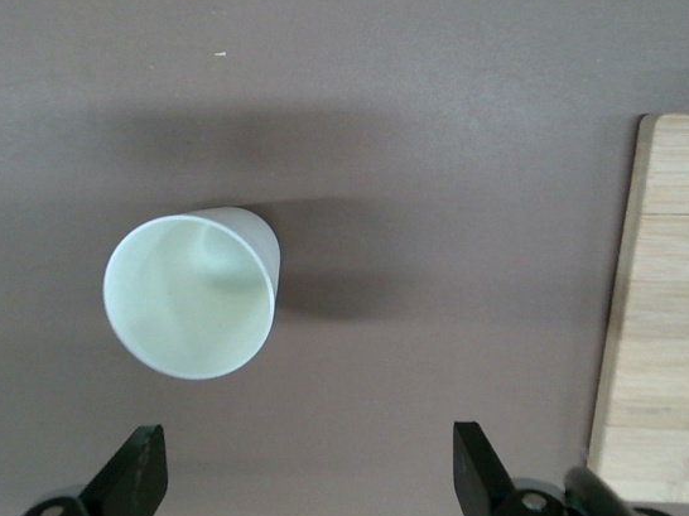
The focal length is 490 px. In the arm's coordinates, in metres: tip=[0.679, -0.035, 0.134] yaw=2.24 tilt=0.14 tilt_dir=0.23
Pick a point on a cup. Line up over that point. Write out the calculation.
Cup: at (210, 292)
Going straight down, the gripper lands at: (334, 298)
Offset right in the image ≈ -0.071 m
Offset up in the image ≈ 0.009 m
Image right, in the arm's axes = (cos(yaw), sin(yaw)) = (cos(2.24), sin(2.24)) = (-0.620, 0.784)
Image up, in the arm's axes = (-sin(yaw), cos(yaw)) = (-0.784, -0.620)
Move = offset right × image right + offset up × image up = -0.071 × (-0.620, 0.784) + 0.009 × (-0.784, -0.620) = (0.037, -0.061) m
Goal = tip + move = (0.679, -0.035) + (0.037, -0.061) = (0.716, -0.096) m
Distance to move = √(0.037² + (-0.061)²) = 0.071 m
Lined up before moving (within 0.02 m)? 0.071 ≥ 0.02, so no
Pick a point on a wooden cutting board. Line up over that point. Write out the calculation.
Wooden cutting board: at (675, 310)
Going straight down, the gripper lands at: (334, 298)
Offset right in the image ≈ 0.194 m
Offset up in the image ≈ -0.003 m
Image right, in the arm's axes = (cos(yaw), sin(yaw)) = (cos(2.24), sin(2.24)) = (-0.620, 0.784)
Image up, in the arm's axes = (-sin(yaw), cos(yaw)) = (-0.784, -0.620)
Move = offset right × image right + offset up × image up = 0.194 × (-0.620, 0.784) + (-0.003) × (-0.784, -0.620) = (-0.118, 0.154) m
Goal = tip + move = (0.679, -0.035) + (-0.118, 0.154) = (0.561, 0.119) m
Distance to move = √((-0.118)² + 0.154²) = 0.194 m
Lined up before moving (within 0.02 m)? 0.194 ≥ 0.02, so no
